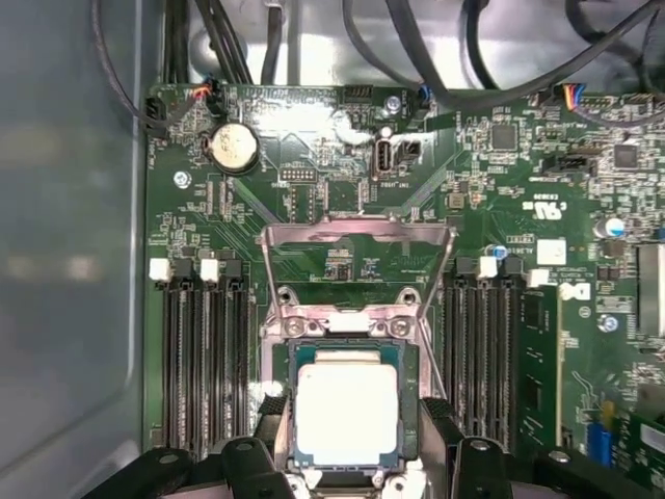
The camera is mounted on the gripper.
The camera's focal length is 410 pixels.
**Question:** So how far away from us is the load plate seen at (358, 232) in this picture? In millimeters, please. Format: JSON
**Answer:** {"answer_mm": 187}

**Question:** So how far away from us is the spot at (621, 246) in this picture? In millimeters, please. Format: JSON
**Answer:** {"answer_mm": 187}

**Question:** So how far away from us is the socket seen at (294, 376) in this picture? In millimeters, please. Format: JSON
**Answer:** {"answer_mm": 181}

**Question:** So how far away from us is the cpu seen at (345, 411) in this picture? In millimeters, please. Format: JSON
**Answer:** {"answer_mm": 179}

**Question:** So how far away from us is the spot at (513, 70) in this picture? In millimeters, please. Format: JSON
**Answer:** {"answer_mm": 204}

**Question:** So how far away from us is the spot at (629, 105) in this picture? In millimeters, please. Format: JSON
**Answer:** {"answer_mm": 192}

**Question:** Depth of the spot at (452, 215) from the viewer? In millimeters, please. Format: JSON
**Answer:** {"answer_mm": 189}

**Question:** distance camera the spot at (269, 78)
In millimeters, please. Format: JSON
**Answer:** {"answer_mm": 201}

